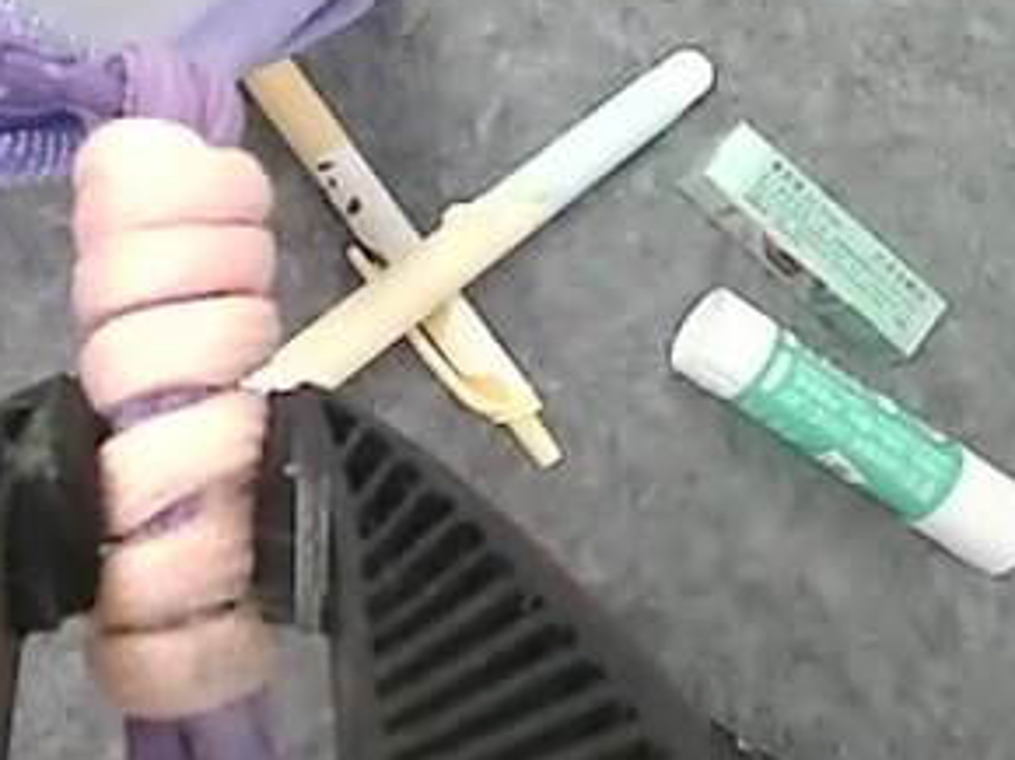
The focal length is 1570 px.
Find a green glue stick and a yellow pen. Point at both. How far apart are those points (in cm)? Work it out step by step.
Green glue stick: at (859, 432), depth ≈ 32.2 cm
Yellow pen: at (351, 194), depth ≈ 32.8 cm
Offset across the image ≈ 11.4 cm
Depth offset = 32.8 - 32.2 = 0.6 cm
Distance = √(offset across the image² + depth offset²) = √(11.4² + 0.6²) = 11.4 cm
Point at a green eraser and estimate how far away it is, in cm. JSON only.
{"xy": [824, 239], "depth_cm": 33.7}
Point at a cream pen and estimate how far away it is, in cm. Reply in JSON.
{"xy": [491, 239], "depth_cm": 32.3}
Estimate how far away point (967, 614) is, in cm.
33.5
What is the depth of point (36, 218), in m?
0.312
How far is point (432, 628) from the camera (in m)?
0.098
